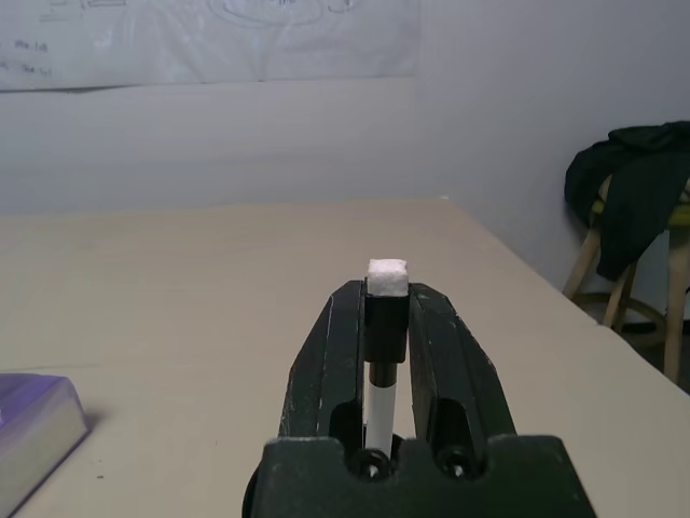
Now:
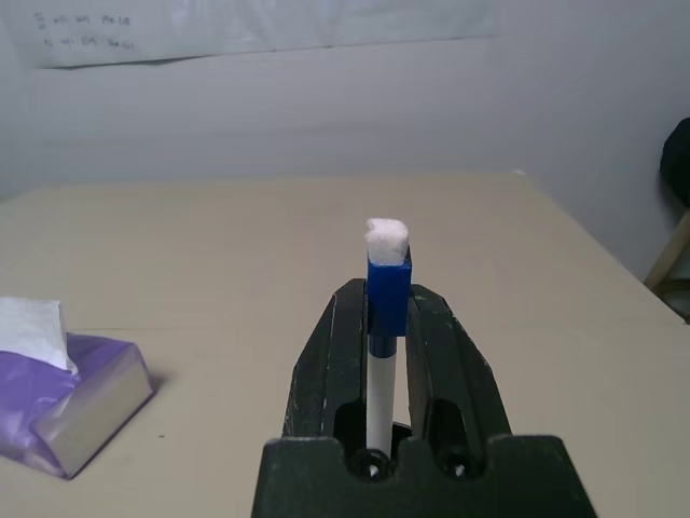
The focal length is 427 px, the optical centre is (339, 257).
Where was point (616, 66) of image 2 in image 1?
[521, 104]
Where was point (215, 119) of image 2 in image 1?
[143, 149]
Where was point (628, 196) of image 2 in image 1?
[540, 219]
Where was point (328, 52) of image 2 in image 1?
[259, 85]
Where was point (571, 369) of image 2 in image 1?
[509, 372]
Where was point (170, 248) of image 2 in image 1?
[100, 280]
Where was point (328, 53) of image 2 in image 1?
[259, 86]
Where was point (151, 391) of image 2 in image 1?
[85, 430]
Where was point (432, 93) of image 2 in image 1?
[361, 125]
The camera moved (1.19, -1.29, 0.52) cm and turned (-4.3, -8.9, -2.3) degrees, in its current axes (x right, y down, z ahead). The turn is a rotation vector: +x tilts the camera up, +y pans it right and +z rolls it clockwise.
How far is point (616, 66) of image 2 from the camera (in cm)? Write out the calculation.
In image 1: (521, 104)
Lens distortion: small
Without the rotation = (521, 104) rotated by (4.3, 8.9, 2.3) degrees = (621, 61)
Disparity in x = 621 - 616 = 5 px, too small to triangulate
Depth: about 118.9 cm
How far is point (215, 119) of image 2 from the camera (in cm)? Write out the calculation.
In image 1: (143, 149)
Lens distortion: small
Without the rotation = (143, 149) rotated by (4.3, 8.9, 2.3) degrees = (220, 115)
Disparity in x = 220 - 215 = 5 px, too small to triangulate
Depth: about 128.7 cm
